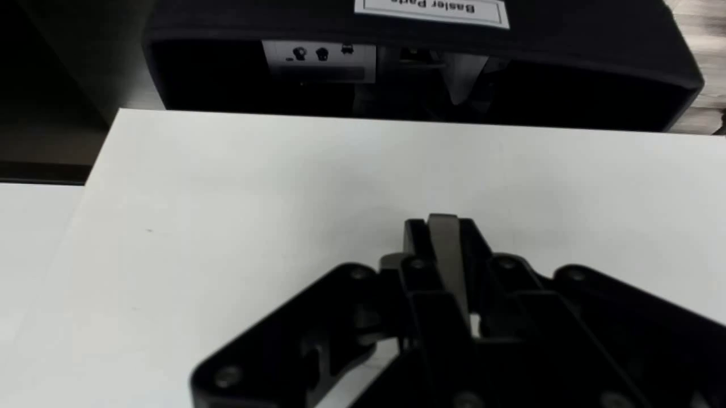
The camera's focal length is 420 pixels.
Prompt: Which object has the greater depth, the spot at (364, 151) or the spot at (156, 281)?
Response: Looks like the spot at (364, 151).

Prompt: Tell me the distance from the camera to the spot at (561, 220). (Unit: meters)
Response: Maybe 0.192 m.

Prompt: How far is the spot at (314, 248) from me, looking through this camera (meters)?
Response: 0.178 m or so.

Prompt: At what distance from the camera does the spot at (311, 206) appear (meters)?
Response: Roughly 0.189 m.

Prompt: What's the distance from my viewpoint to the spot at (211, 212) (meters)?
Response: 0.184 m or so.

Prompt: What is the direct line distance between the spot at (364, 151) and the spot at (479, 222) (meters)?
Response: About 0.065 m apart.

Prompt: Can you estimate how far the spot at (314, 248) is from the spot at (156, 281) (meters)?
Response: Approximately 0.064 m.

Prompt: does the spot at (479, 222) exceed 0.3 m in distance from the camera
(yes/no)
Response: No

